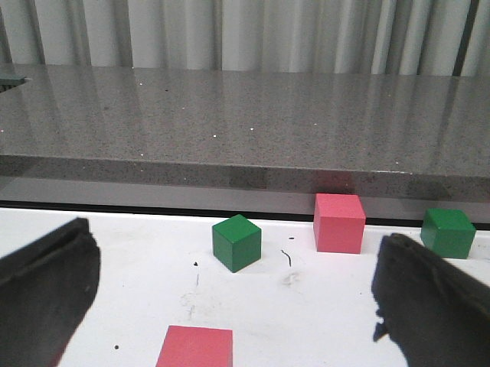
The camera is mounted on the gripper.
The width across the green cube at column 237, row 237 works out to 3 in.
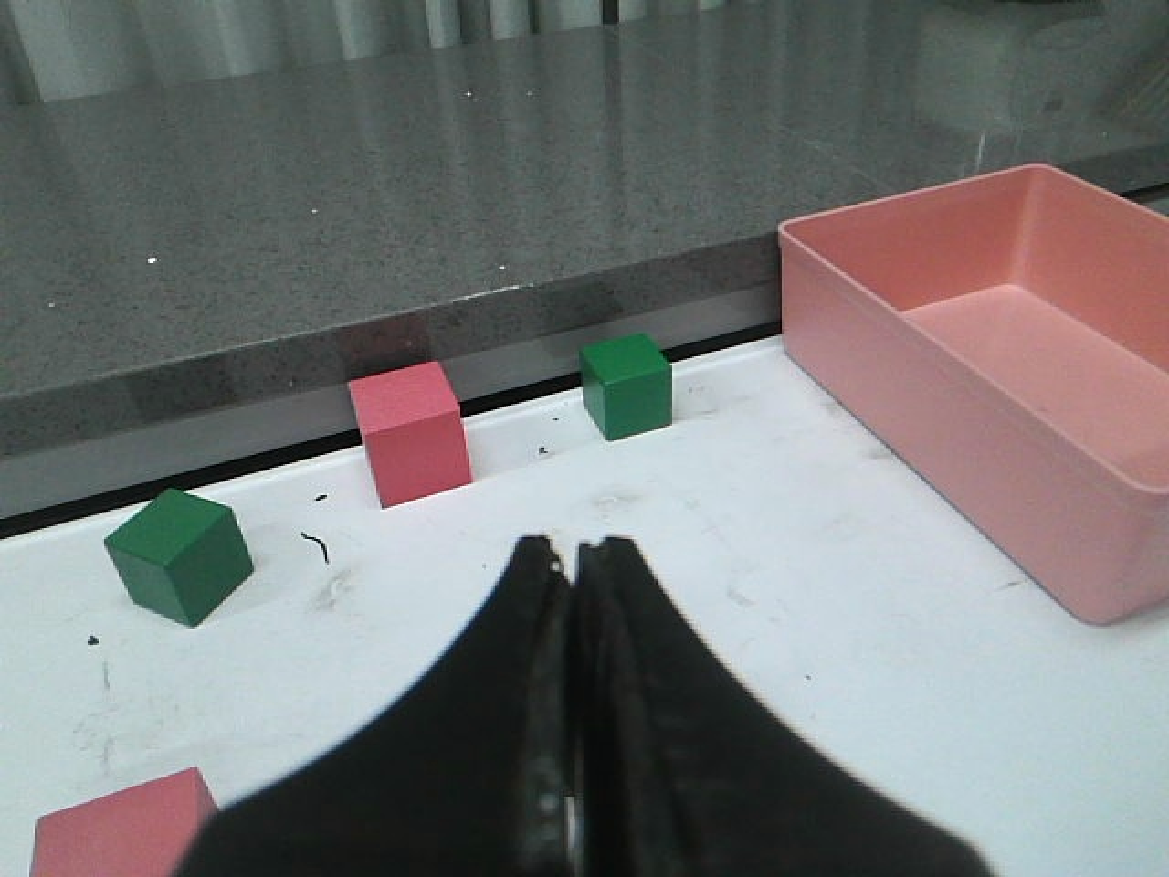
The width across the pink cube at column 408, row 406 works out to 2 in.
